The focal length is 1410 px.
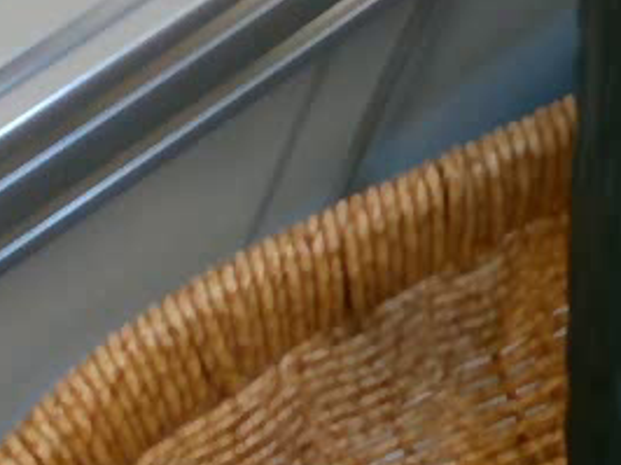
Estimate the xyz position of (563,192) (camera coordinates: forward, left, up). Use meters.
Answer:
(0.242, -0.044, 0.007)

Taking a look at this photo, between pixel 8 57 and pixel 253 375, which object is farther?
pixel 8 57

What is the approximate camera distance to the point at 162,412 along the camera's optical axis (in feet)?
0.771

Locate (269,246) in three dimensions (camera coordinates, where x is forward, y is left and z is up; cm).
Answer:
(23.2, 0.7, -0.2)

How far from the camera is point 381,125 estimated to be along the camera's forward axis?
1.931 feet

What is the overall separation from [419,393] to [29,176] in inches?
6.73

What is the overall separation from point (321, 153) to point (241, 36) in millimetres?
171

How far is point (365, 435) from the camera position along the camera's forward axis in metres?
0.254

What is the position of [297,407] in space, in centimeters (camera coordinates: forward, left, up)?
(24.7, 0.2, -3.1)

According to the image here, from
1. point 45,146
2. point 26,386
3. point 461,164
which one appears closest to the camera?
point 461,164

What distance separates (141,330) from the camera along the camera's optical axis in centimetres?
23.0

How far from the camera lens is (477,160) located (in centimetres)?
23.2

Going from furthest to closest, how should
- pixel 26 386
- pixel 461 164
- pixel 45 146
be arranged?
pixel 26 386
pixel 45 146
pixel 461 164

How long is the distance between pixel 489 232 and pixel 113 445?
0.072m

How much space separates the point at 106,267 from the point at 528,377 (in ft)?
0.938

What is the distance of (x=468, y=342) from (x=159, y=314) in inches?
2.26

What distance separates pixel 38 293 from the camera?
1.645ft

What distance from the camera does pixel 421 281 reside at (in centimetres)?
24.2

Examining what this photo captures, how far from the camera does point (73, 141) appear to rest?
390 millimetres

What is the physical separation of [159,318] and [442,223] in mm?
49

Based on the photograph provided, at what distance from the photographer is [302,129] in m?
0.545

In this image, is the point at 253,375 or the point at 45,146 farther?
the point at 45,146

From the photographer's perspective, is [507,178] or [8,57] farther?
[8,57]
